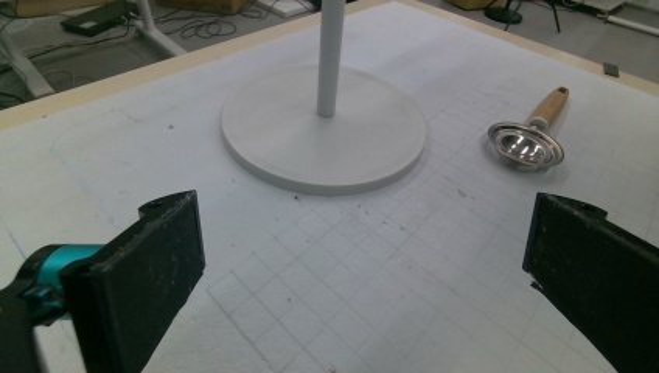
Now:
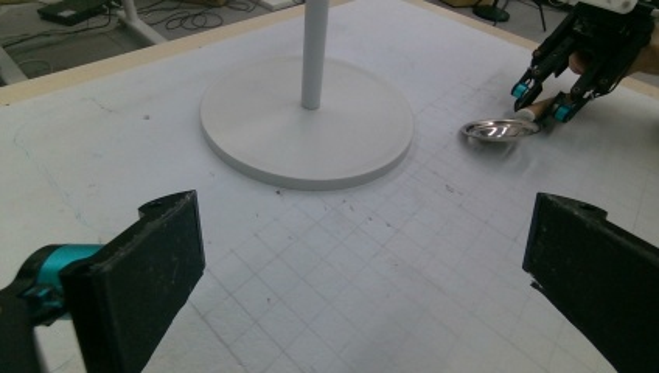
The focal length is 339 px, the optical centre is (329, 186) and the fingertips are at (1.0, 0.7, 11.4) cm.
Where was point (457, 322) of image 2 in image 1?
[470, 322]
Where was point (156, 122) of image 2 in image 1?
[180, 131]
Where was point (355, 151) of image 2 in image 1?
[369, 158]
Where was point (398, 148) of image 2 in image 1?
[411, 154]
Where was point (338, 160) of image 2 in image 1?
[353, 167]
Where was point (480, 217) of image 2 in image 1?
[492, 221]
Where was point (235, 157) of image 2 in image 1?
[255, 164]
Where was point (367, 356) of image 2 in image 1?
[383, 354]
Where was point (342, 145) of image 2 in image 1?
[357, 152]
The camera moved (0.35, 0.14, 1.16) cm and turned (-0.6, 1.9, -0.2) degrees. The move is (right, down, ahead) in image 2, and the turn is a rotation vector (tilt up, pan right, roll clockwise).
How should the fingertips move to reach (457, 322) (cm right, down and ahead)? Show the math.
Same point in image 1: (470, 322)
Lens distortion: small
With the camera's turn undone = (470, 322) rotated by (0.6, -1.9, 0.2) degrees = (456, 317)
Disparity in y = 317 - 322 = -5 px, too small to triangulate
Depth: about 21.2 cm
Right of the camera = (x - centre x) * depth / focal length = (457 - 329) * 21.2 / 339 = 8.0 cm
Down from the camera = (y - centre y) * depth / focal length = (322 - 186) * 21.2 / 339 = 8.5 cm
Offset = (right, down, depth) - fingertips = (8.0, 8.5, 21.2) - (1.0, 0.7, 11.4) = (7.0, 7.8, 9.8) cm
Between the fingers? no
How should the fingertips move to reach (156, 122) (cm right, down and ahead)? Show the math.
Same point in image 1: (180, 131)
Lens distortion: small
With the camera's turn undone = (180, 131) rotated by (0.6, -1.9, 0.2) degrees = (166, 126)
Disparity in x = 166 - 156 = 10 px
Pixels from centre = 166 - 329 = -163 px
Depth = (focal length * move right - pixels from centre * move ahead) / disparity = (339 * 0.35 - (-163) * 1.16) / 10 = (118.65 - (-189.08)) / 10 = 307.73 / 10 = 30.8 cm
Right of the camera: about -15.9 cm
Down from the camera: about -5.9 cm
Offset = (right, down, depth) - fingertips = (-15.9, -5.9, 30.8) - (1.0, 0.7, 11.4) = (-16.9, -6.6, 19.4) cm
Between the fingers? no
